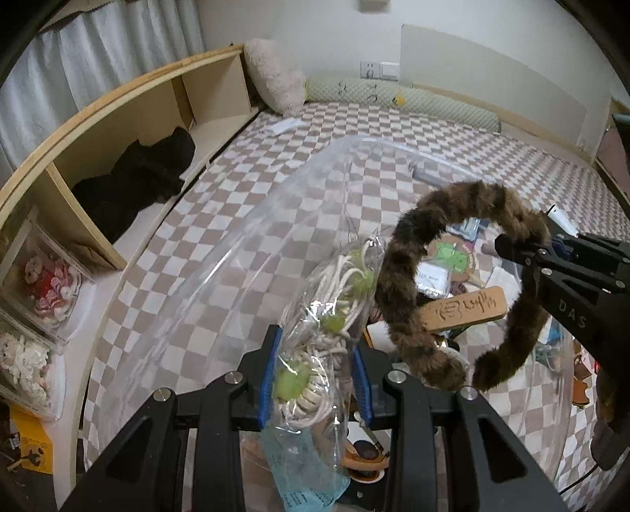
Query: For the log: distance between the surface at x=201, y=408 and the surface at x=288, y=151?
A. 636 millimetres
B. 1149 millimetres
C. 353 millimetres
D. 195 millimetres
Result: A.
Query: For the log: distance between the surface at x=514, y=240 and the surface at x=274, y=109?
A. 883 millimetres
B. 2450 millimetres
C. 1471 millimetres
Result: A.
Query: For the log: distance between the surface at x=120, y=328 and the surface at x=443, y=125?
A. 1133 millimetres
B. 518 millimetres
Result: A.
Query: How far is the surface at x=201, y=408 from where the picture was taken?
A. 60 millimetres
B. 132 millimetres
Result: A.
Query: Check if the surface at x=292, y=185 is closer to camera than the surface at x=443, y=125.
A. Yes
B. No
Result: A.
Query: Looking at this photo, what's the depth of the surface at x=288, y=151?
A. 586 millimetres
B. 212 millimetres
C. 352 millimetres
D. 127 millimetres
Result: A.
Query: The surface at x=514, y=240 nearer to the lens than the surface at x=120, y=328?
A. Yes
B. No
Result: A.
